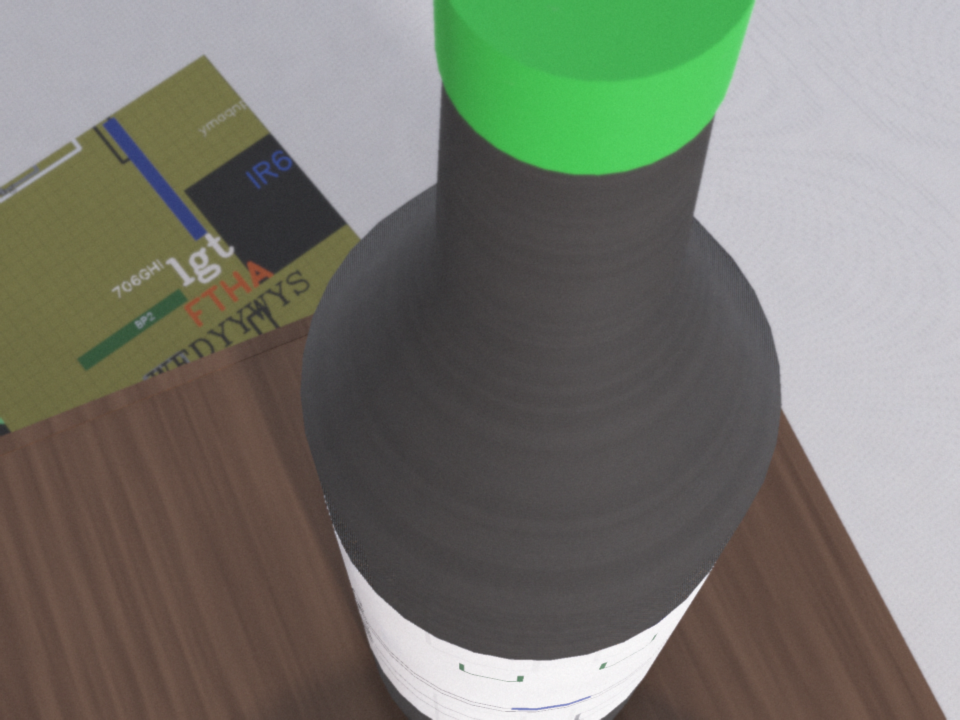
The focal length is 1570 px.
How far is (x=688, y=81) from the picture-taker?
0.139m

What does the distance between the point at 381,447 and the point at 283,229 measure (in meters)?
0.924

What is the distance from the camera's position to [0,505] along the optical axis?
43.1 centimetres

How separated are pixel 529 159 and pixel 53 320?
3.290ft

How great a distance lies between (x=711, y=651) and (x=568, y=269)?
0.267m

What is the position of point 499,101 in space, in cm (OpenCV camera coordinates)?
(0.2, -2.4, 14.3)

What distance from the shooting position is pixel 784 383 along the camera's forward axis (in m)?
2.029

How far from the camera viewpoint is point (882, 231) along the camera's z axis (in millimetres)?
2108

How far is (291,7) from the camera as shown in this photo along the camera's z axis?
2.226 m

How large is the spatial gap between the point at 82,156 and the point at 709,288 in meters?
1.006

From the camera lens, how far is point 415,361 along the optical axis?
208mm

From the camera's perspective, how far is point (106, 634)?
0.419 meters

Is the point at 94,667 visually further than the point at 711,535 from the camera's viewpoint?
Yes

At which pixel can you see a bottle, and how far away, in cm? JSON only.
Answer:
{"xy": [545, 366], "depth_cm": 19.5}

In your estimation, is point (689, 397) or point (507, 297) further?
point (689, 397)

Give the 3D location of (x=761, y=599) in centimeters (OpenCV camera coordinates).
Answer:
(7.6, 6.5, 42.3)

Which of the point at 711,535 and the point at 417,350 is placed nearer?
the point at 417,350

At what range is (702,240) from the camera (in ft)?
0.700
